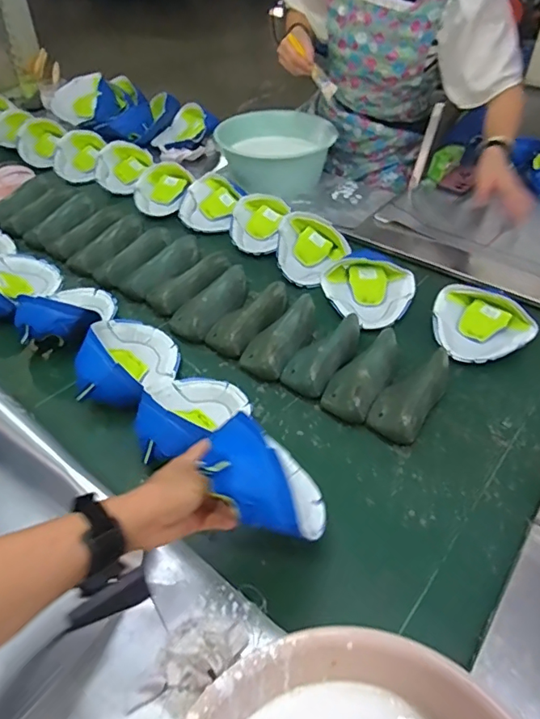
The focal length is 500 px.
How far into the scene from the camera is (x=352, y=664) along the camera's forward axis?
1.401 feet

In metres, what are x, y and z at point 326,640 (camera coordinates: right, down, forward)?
(0.047, 0.236, 0.421)

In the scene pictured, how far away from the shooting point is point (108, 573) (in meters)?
0.439

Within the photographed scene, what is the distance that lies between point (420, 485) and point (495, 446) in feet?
0.470

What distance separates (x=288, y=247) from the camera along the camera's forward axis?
106.7cm

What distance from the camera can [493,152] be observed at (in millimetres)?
1007

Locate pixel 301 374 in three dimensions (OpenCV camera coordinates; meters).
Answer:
(0.053, 0.025, 0.825)

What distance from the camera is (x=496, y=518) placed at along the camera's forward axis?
25.97 inches

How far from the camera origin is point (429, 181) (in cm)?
131.5

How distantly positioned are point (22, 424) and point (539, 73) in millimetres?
1599

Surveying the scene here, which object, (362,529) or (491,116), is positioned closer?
(362,529)

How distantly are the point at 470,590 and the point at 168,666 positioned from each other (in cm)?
34.9

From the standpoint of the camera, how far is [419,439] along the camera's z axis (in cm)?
76.9

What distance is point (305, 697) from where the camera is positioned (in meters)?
0.444

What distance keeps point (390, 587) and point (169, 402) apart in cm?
40.5

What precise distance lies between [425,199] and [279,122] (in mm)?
460

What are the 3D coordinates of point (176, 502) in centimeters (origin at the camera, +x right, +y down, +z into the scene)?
(-8.8, 13.6, 47.3)

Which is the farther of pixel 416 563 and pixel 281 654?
pixel 416 563

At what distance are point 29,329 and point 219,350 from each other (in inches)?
12.69

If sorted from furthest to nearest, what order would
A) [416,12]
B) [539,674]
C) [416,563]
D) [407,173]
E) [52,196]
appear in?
[407,173] > [52,196] > [416,12] > [416,563] > [539,674]

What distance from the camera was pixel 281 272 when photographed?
1.048 m

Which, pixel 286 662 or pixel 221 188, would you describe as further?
pixel 221 188

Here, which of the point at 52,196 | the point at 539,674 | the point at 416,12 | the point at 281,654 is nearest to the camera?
the point at 281,654
